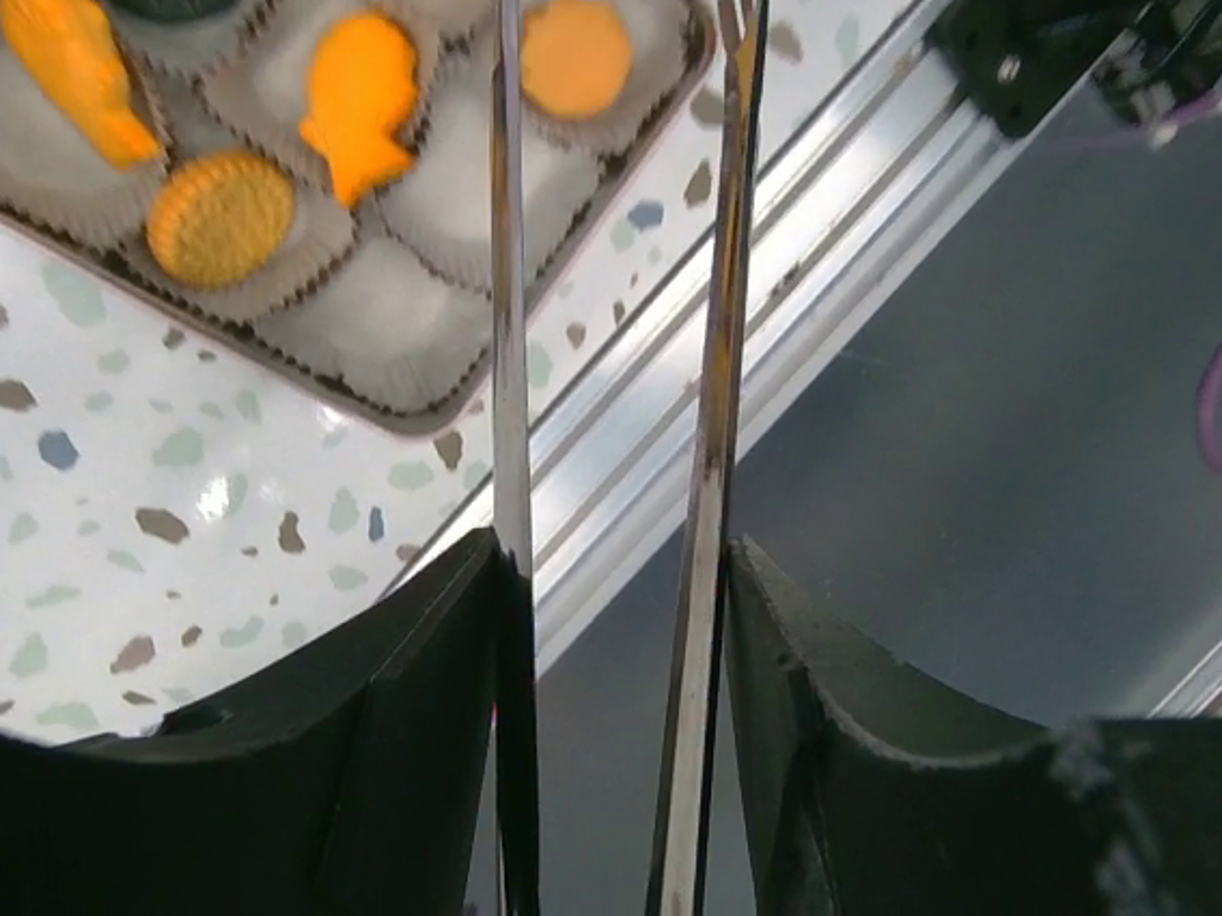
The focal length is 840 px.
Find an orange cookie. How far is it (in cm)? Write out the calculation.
Location: (574, 48)
Edges: (522, 56), (632, 56)
Size in pixels = 632 − 522 = 110 px
Real size ≈ 3.9 cm
Distance = focal length × real size / size in pixels = 840 × 3.9 / 110 = 29.8 cm
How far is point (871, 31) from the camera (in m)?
0.353
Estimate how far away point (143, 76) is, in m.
0.249
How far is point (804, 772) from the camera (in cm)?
6.6
